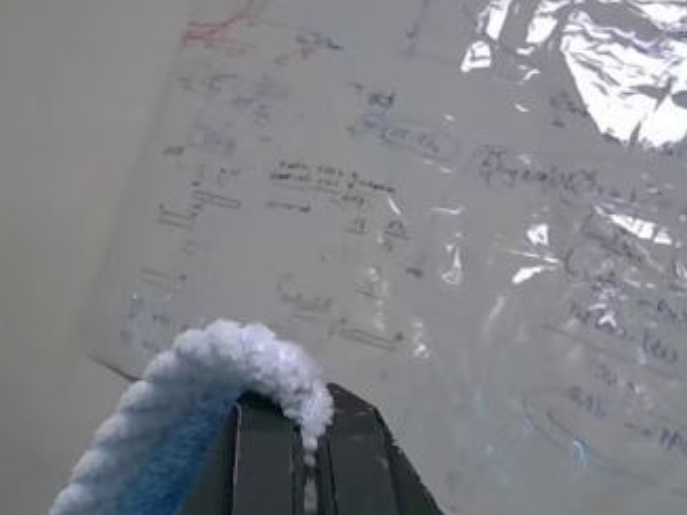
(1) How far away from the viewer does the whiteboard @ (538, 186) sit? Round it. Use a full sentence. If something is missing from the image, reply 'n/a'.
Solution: The whiteboard @ (538, 186) appears at a camera distance of 1.18 meters.
